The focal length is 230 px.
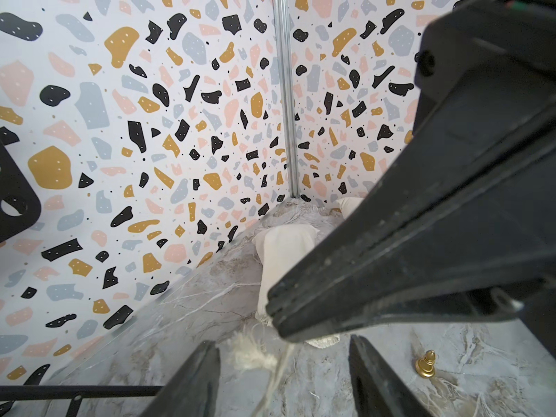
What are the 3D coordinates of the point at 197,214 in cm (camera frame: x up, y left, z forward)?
(-1.7, 21.6, 63.4)

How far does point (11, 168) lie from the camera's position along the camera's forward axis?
26.7 cm

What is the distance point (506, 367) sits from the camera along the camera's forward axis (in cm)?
36.7

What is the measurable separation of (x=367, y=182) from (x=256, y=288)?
0.471 m

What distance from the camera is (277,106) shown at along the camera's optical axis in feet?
2.536

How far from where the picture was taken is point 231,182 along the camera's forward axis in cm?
69.8

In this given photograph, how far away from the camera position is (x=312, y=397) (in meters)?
0.367

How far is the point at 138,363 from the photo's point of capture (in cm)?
44.2

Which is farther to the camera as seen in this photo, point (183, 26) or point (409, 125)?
point (409, 125)

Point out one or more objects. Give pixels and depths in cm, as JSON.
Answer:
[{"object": "hanging drawstring", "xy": [254, 356], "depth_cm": 43.0}]

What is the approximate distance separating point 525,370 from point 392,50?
0.649 meters

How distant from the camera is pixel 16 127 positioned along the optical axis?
0.360m

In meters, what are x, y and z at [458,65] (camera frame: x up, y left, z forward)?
(0.038, -0.052, 0.067)

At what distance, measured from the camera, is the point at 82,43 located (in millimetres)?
397

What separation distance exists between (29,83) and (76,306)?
0.369m

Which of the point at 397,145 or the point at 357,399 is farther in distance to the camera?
the point at 397,145

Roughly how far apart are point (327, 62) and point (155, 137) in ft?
1.629

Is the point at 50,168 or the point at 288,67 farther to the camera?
the point at 288,67
